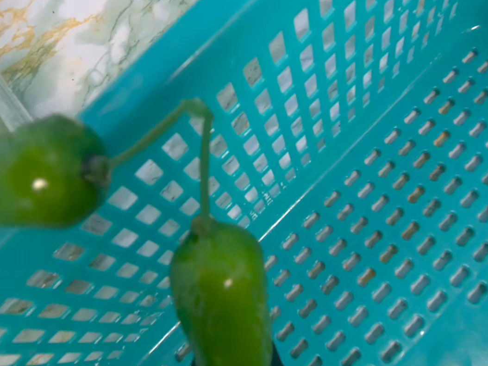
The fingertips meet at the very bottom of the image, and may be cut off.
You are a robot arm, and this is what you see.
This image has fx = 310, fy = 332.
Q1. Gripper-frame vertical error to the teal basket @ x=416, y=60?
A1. up: 3 in

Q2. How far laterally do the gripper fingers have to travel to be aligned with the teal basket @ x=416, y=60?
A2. right: 4 in

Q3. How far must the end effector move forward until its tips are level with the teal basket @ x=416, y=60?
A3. approximately 5 in

